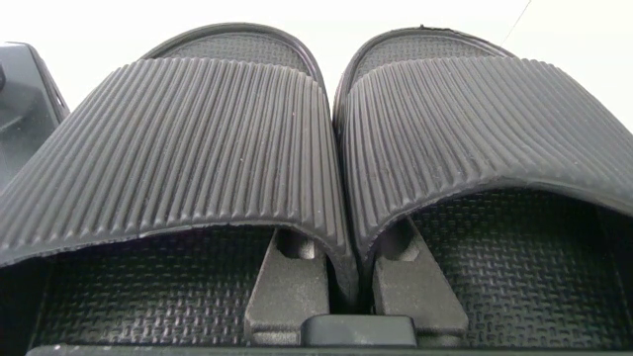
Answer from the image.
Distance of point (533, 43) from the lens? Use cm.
Maybe 43.5 centimeters.

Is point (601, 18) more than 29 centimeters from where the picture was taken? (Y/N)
Y

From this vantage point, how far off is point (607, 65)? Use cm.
Roughly 37.3 centimeters from the viewpoint.

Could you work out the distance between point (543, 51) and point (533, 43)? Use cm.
Around 2.0 centimeters, point to point.

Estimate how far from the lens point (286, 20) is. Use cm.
Estimated at 45.2 centimeters.

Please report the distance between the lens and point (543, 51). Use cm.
Around 42.6 centimeters.

